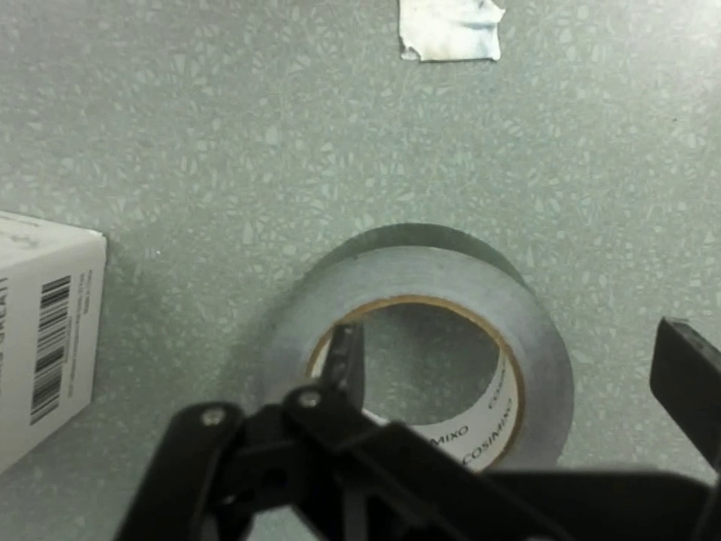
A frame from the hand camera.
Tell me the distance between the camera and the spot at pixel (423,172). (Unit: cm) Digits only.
23.3
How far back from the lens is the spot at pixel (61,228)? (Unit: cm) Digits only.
25.2
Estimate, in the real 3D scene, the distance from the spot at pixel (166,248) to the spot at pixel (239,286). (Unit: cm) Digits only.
3.7
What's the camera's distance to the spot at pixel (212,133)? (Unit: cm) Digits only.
24.1
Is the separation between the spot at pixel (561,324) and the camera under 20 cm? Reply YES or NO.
NO.
